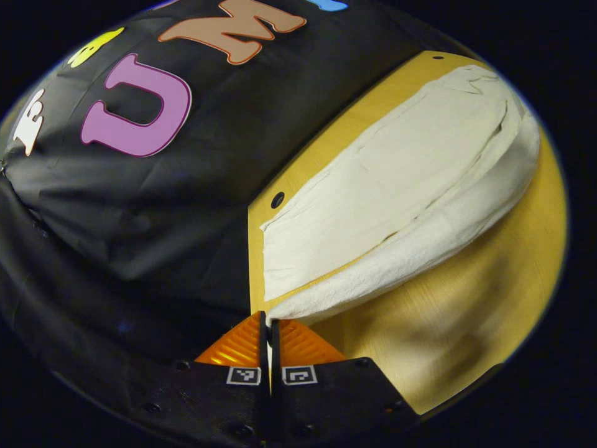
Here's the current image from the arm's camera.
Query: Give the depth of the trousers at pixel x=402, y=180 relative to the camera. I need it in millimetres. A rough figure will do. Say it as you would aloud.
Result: two hundred fifty millimetres
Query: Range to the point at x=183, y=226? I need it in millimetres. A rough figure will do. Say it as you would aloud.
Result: five hundred seventy millimetres
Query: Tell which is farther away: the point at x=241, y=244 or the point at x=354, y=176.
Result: the point at x=241, y=244
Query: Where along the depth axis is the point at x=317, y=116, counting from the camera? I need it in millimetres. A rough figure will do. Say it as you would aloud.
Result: five hundred fifteen millimetres
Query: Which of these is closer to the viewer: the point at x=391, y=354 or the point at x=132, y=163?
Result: the point at x=391, y=354
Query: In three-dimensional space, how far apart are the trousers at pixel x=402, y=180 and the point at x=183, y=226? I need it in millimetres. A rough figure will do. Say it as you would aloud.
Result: six hundred fifteen millimetres
